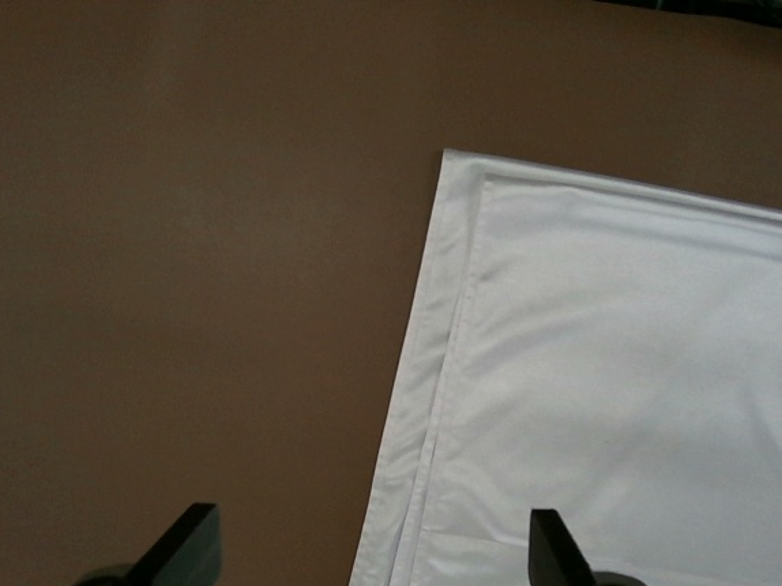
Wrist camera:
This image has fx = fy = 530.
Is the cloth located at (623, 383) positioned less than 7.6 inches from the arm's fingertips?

No

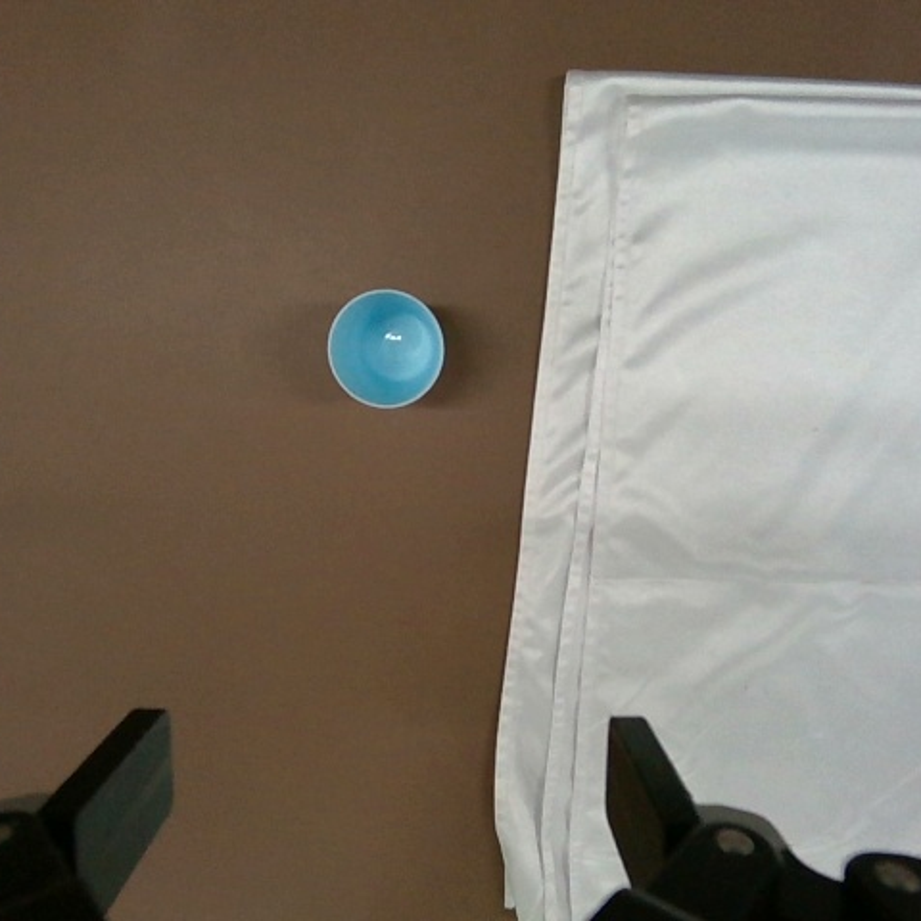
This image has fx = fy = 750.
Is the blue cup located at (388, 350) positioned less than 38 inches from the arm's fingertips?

Yes

